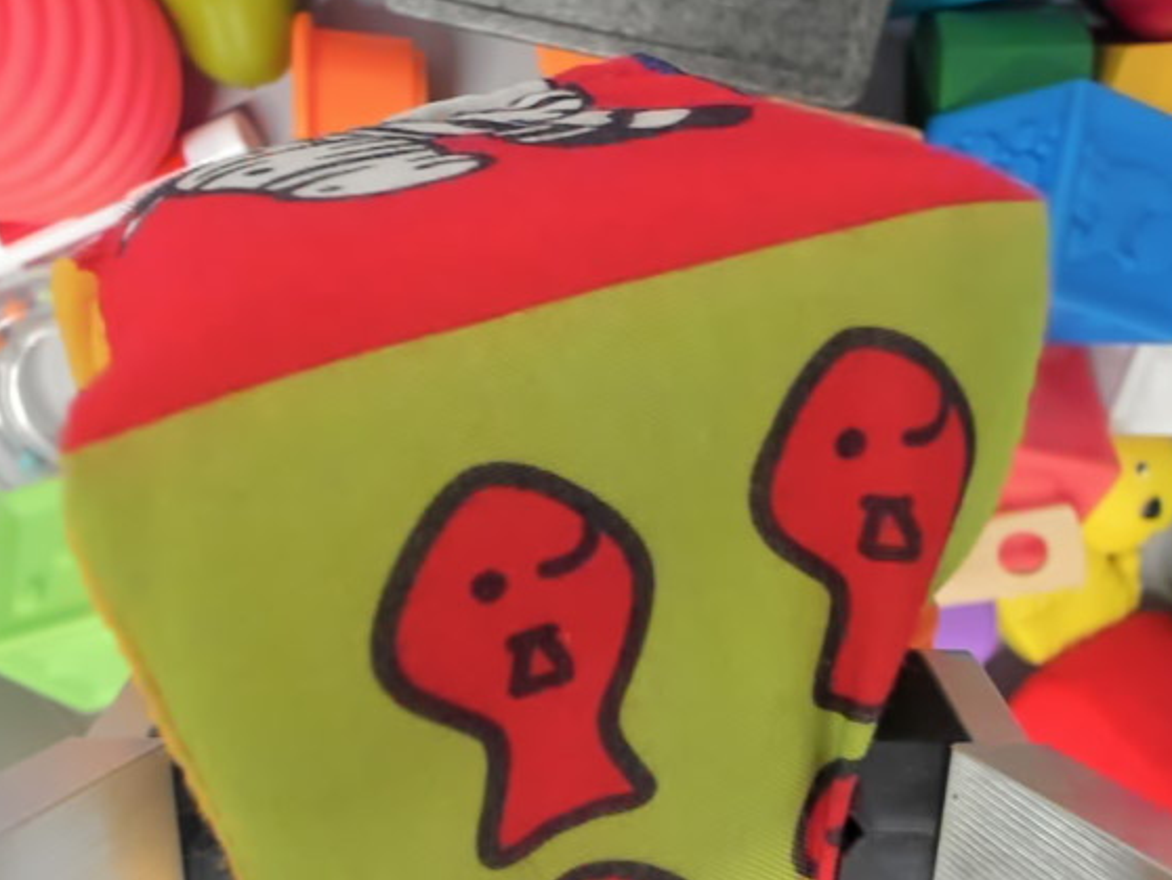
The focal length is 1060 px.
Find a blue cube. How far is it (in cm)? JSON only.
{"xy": [1131, 177], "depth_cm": 25.8}
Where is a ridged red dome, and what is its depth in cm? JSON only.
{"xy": [49, 47], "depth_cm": 26.2}
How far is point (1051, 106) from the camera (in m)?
0.26
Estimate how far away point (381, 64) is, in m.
0.29
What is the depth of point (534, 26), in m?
0.27
